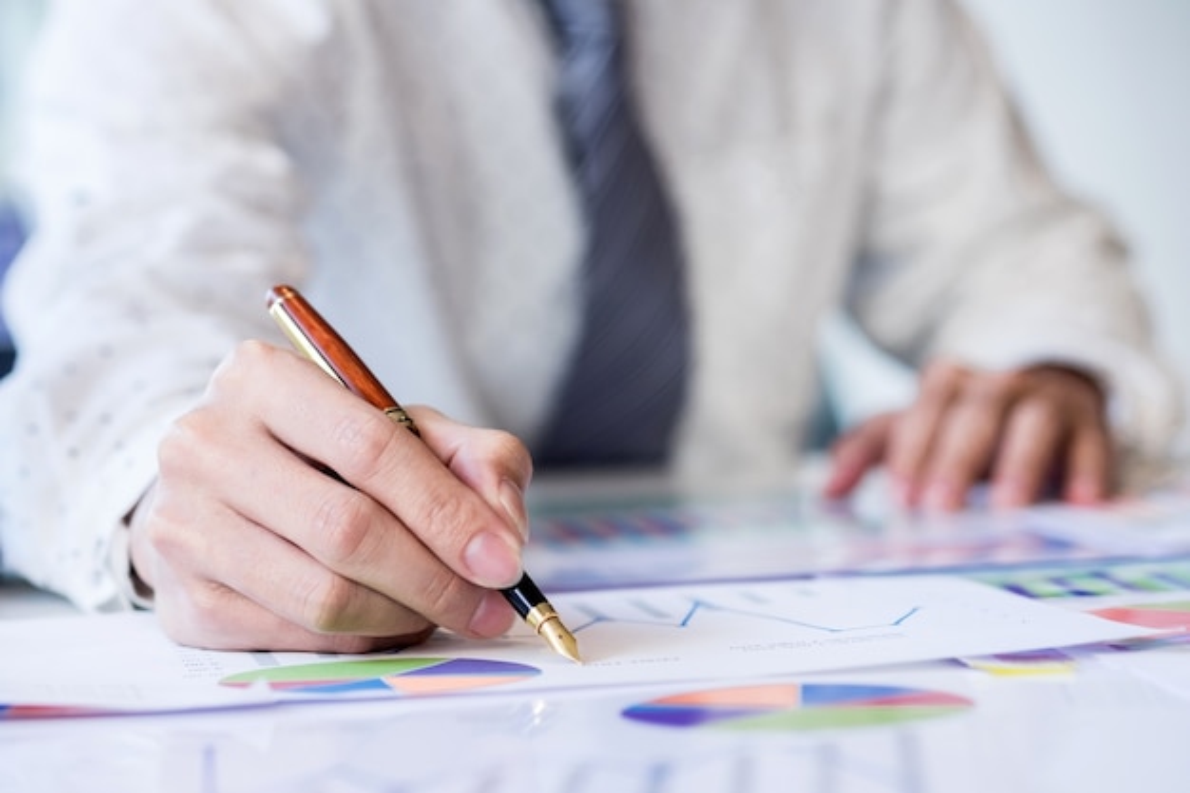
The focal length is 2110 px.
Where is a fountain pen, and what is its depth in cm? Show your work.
Location: (379, 396)
Endpoints: (276, 286), (580, 662)
Size in the image = sqrt((580 - 276)**2 + (662 - 286)**2) = 484 px
Real size ~ 13.2 cm
Distance from the camera = focal length * real size / size in the image = 2110 * 13.2 / 484 = 57.5 cm
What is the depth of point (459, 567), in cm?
53.4
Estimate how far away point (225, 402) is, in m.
0.57
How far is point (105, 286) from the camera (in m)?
0.68
